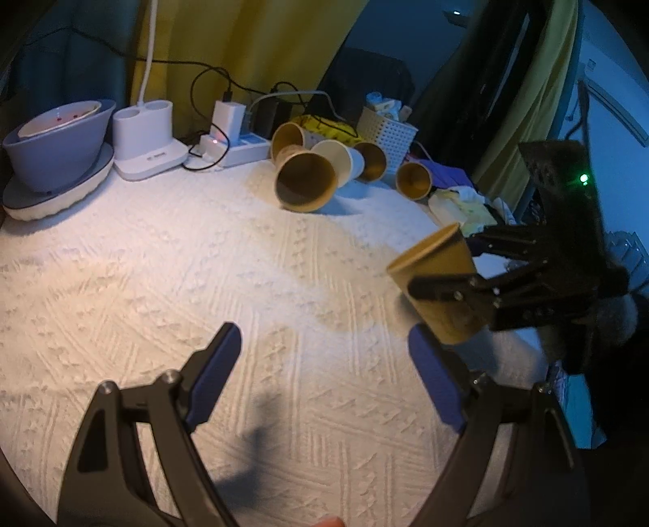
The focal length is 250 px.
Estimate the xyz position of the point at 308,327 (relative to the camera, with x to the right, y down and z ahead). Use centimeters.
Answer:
(-1.1, 4.8, 17.9)

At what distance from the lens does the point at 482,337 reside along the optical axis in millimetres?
232

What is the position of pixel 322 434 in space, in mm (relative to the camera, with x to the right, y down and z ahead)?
(0, 104, 124)

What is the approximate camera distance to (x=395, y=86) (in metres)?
0.625

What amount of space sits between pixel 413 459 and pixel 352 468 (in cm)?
4.6

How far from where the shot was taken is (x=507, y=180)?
0.860m

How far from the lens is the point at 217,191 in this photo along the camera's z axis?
0.259m

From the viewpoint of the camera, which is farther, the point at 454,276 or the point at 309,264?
the point at 309,264

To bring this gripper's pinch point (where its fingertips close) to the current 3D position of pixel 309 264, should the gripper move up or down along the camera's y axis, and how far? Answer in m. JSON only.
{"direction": "up", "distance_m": 0.033}

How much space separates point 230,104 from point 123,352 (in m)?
0.318

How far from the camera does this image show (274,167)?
34.7 cm

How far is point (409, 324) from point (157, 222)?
0.828 ft

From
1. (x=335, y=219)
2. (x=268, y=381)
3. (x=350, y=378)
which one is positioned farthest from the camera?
(x=335, y=219)

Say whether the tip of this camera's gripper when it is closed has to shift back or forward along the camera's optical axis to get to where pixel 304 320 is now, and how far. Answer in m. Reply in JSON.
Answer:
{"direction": "forward", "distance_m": 0.051}

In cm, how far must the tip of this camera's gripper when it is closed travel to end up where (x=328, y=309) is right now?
6.6

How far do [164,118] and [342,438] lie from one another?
389mm

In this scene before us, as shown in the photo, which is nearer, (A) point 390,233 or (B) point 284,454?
(B) point 284,454

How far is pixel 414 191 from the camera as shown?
0.428 meters

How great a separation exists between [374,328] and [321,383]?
7.0 cm

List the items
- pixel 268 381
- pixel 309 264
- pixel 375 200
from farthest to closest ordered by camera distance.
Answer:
pixel 375 200, pixel 309 264, pixel 268 381

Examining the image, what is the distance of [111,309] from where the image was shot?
12.2 cm

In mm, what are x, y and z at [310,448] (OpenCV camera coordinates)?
(-7, 108, 114)

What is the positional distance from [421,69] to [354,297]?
0.903m

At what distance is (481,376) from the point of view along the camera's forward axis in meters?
0.070

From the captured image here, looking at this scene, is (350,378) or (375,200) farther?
(375,200)

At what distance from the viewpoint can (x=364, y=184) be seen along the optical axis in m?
0.412

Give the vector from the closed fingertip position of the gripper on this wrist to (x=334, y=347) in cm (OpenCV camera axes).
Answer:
(0.8, 2.7, 4.2)
